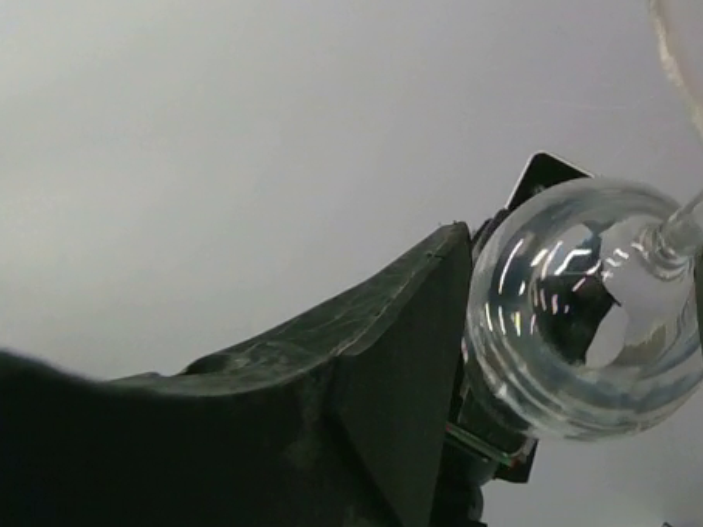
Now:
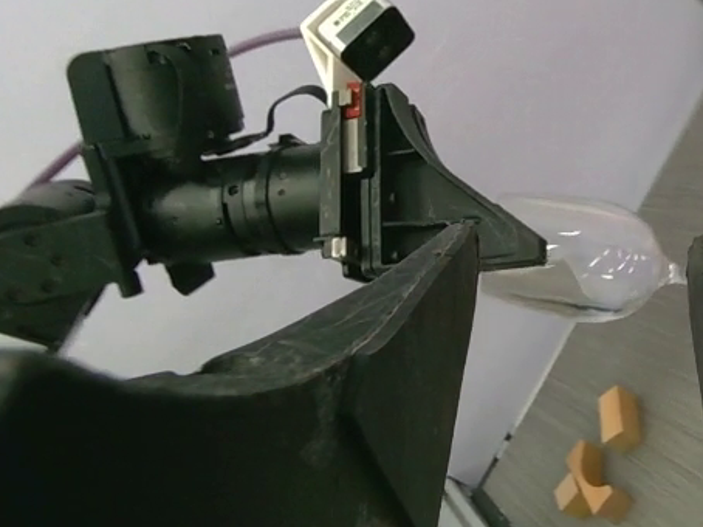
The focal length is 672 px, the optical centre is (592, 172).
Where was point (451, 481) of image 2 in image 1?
[668, 526]
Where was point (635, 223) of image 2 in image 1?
moved
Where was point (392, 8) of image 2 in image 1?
moved
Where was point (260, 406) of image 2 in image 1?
on the gripper
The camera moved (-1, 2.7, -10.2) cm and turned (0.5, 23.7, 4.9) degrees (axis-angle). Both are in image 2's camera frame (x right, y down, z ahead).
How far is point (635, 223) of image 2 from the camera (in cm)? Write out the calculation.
In image 1: it moved, so can't triangulate
Estimated depth ≈ 36.0 cm
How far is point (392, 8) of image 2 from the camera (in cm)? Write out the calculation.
In image 1: it moved, so can't triangulate
Estimated depth ≈ 36.4 cm
